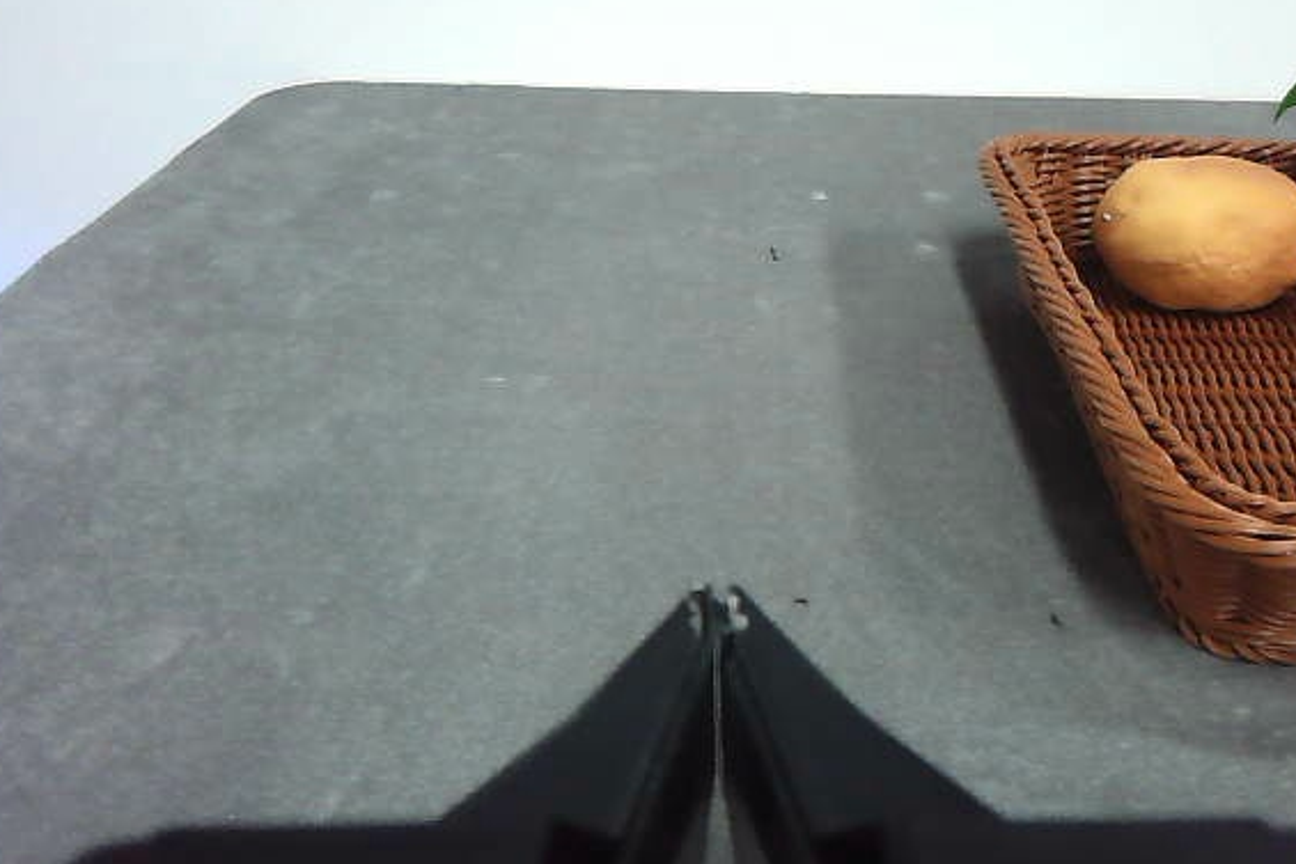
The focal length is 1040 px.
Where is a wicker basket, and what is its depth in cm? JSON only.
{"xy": [1267, 468], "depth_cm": 34.0}
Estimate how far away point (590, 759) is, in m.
0.087
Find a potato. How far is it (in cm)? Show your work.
Location: (1212, 232)
Opposite edges: (1209, 156), (1209, 310)
Size in pixels = 310 - 156 = 154 px
Real size: about 6.1 cm
Depth = focal length * real size / size in pixels = 1040 * 6.1 / 154 = 41.2 cm
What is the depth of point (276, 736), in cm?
25.3
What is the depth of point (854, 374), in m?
0.400
